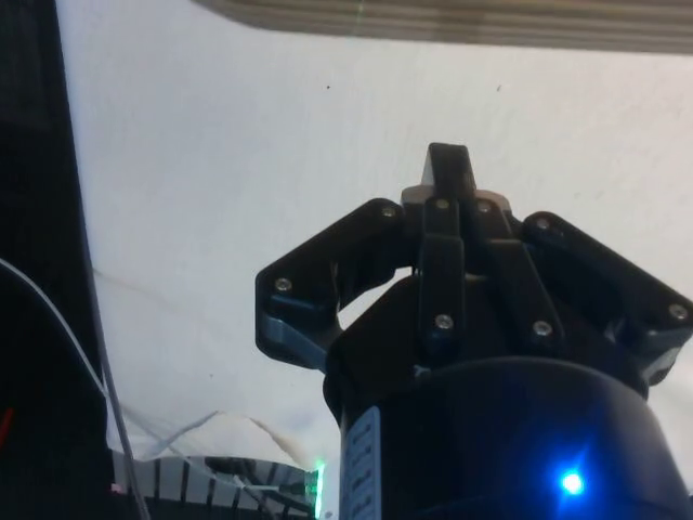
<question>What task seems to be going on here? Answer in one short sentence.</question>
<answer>No clear task is visible; my gripper is just closed above a pale surface.</answer>
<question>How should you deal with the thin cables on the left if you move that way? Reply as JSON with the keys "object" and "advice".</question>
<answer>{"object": "thin cables", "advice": "Move slowly and keep the gripper clear of them so they don't get snagged or pulled."}</answer>
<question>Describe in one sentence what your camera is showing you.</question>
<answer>A black robotic gripper with a glowing blue light is held over a white surface, with a ridged beige object along the top edge, thin cables on the left, and a green light near the bottom.</answer>
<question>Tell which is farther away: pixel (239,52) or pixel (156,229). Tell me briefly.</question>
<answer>Pixel (156,229) sits farther back.</answer>
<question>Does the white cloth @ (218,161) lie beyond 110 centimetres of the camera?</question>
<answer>no</answer>
